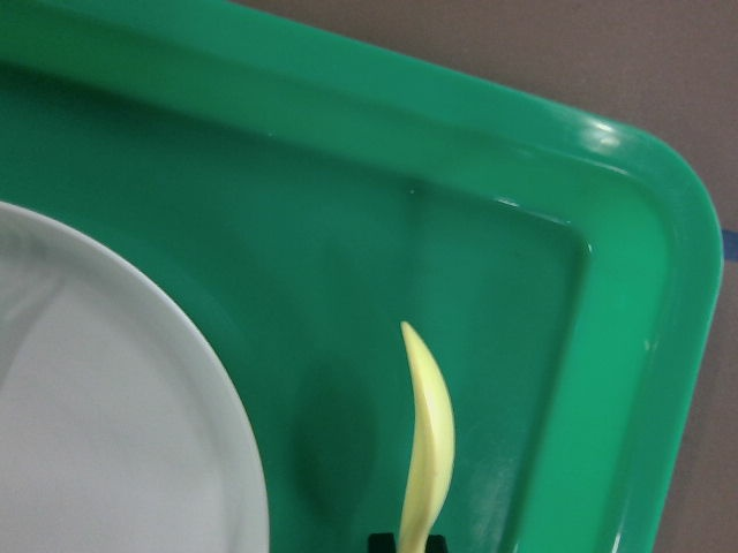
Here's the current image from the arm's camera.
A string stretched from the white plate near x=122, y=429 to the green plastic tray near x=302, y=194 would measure 0.090 m.
